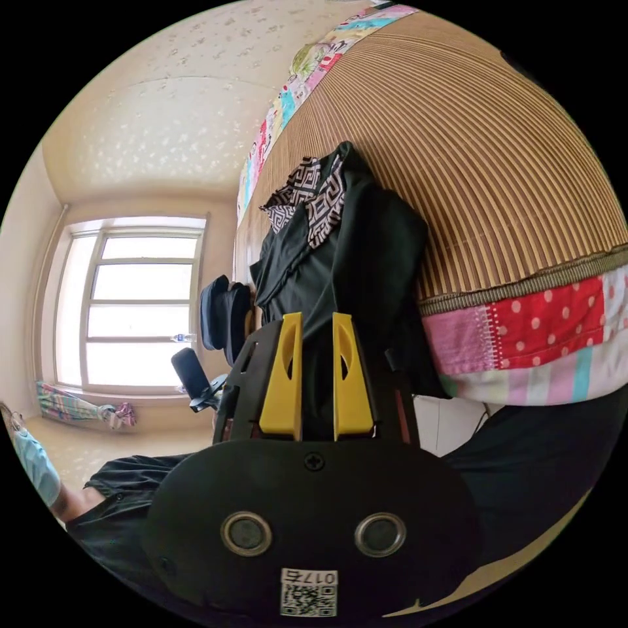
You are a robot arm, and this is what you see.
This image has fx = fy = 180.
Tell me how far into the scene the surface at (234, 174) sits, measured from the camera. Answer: I'd estimate 1.51 m.
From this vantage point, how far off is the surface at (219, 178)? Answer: Estimated at 1.49 m.
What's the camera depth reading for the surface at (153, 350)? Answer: About 1.47 m.
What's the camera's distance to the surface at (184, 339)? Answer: Estimated at 1.56 m.
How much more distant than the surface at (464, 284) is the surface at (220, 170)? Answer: 1.26 m.
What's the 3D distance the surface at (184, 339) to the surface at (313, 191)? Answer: About 1.86 m apart.
